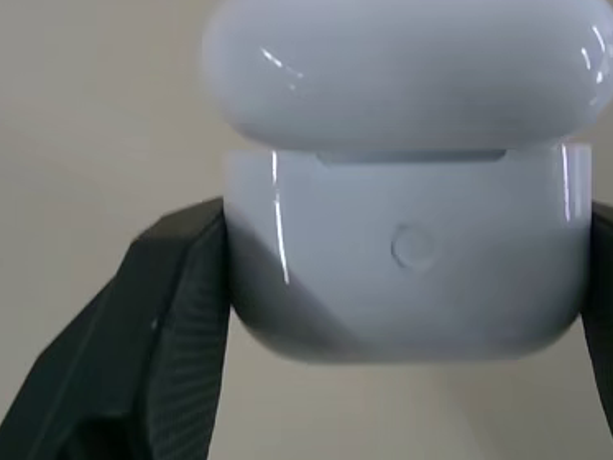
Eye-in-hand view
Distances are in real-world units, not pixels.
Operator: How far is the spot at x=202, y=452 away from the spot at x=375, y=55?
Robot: 0.051 meters
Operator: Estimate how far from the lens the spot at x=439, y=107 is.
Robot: 0.074 meters
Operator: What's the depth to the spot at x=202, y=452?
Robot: 0.079 meters
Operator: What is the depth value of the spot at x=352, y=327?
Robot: 0.085 meters
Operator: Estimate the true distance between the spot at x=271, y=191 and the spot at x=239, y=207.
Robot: 0.005 meters
